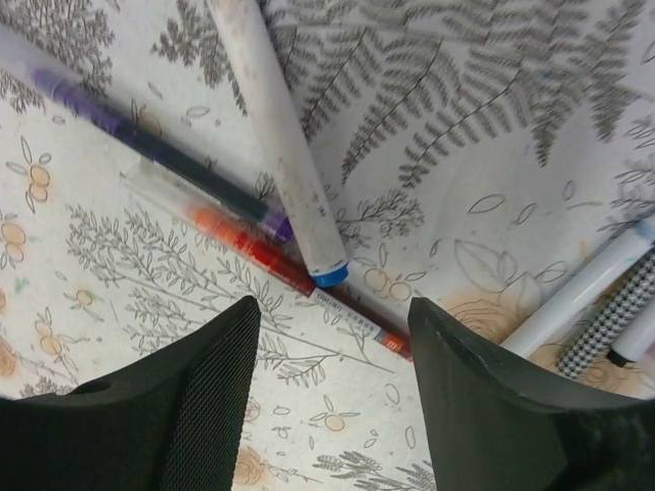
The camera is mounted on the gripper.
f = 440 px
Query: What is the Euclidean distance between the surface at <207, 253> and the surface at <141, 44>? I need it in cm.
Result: About 8.1 centimeters.
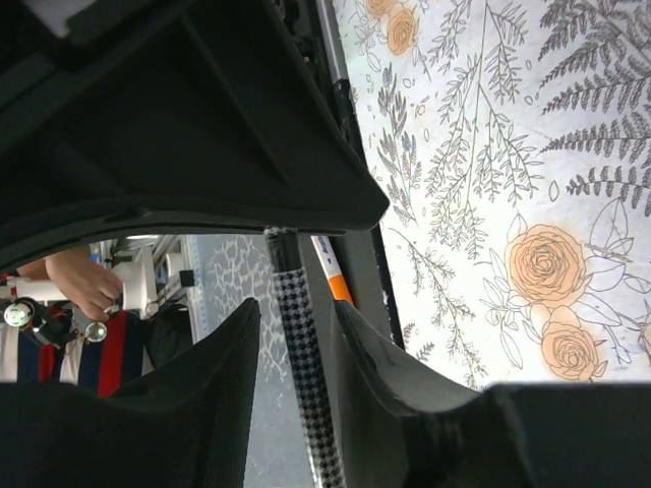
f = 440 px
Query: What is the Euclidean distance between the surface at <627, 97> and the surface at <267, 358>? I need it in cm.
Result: About 41.7 centimeters.
